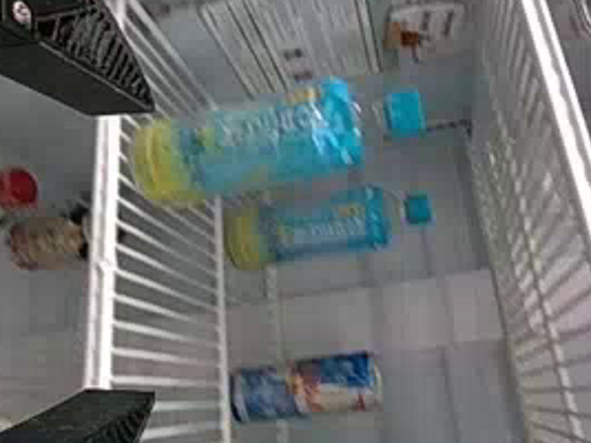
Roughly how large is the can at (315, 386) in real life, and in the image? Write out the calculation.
Real span ≈ 13.4 cm
Opposite edges: (230, 396), (379, 380)
Span in the image = √((379 − 230)² + (396 − 380)²) = 150 px
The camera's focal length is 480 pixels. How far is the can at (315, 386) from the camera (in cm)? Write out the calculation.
Distance = focal length × real span ÷ span in the image = 480 × 13.4 ÷ 150 = 42.9 cm
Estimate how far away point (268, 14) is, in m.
0.423
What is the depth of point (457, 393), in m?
0.553
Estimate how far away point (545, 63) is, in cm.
26.6
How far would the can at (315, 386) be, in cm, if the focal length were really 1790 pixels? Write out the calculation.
Distance = focal length × real span ÷ span in the image = 1790 × 13.4 ÷ 150 = 159.9 cm
